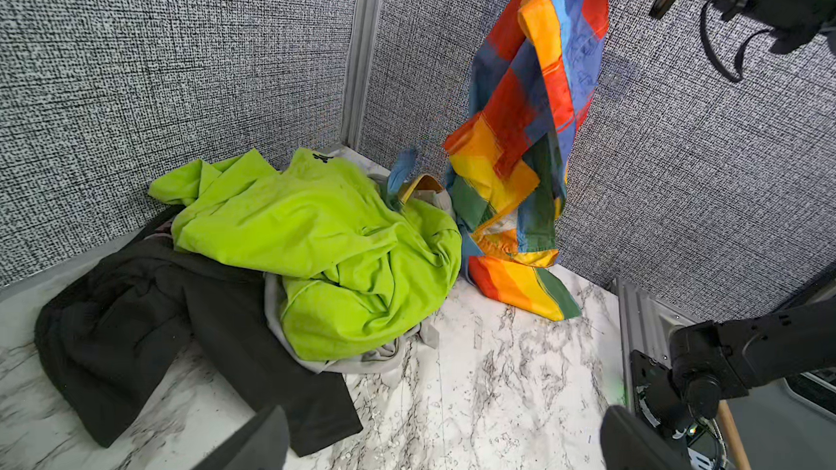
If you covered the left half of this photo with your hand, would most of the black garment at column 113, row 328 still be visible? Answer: no
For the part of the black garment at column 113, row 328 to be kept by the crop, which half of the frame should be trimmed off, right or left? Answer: right
